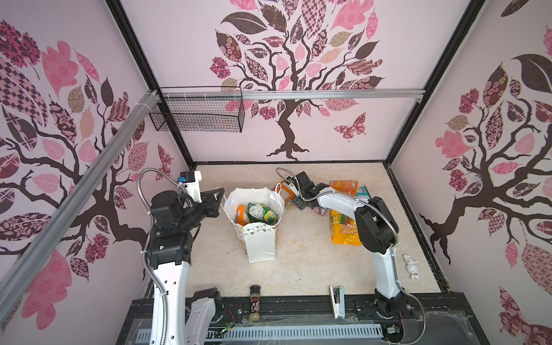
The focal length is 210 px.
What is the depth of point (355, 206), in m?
0.584
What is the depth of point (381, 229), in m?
0.561
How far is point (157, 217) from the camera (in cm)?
46.9
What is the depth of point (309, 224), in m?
0.977
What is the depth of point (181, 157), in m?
1.166
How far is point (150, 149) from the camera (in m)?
0.877
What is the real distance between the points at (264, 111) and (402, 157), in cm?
82.4
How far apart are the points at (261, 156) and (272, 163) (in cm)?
7.9
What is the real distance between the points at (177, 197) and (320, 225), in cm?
66.8
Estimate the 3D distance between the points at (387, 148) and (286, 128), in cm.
62.0
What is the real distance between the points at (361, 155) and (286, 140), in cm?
46.4
